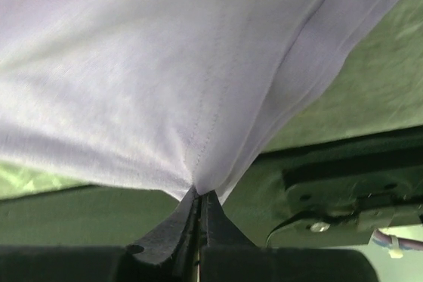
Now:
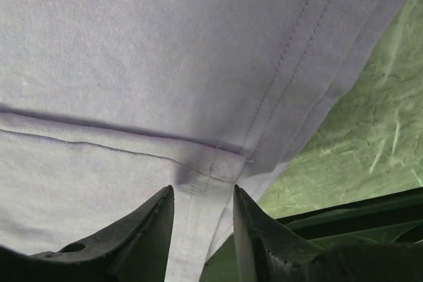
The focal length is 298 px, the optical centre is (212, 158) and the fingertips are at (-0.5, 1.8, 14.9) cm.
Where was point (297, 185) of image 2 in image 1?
[338, 92]
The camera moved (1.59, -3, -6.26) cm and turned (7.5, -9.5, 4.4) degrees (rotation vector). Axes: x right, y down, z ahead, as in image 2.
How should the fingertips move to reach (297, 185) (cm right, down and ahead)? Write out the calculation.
In image 1: (338, 92)
Lens distortion: small
Without the rotation = (338, 92) rotated by (-7.5, 9.5, -4.4) degrees = (393, 116)
Parallax in x = 393 - 297 = 96 px
Pixels from centre = 393 - 212 = 181 px
Depth = (focal length * move right - pixels from centre * move ahead) / parallax = (298 * 1.59 - 181 * (-6.26)) / 96 = (473.82 - (-1133.06)) / 96 = 1606.88 / 96 = 16.7 cm
Right of the camera = (x - centre x) * depth / focal length = (297 - 212) * 16.7 / 298 = 4.8 cm
Down from the camera = (y - centre y) * depth / focal length = (185 - 158) * 16.7 / 298 = 1.5 cm
Offset = (right, down, depth) - fingertips = (4.8, 1.5, 16.7) - (-0.5, 1.8, 14.9) = (5.3, -0.3, 1.8) cm
Between the fingers? no
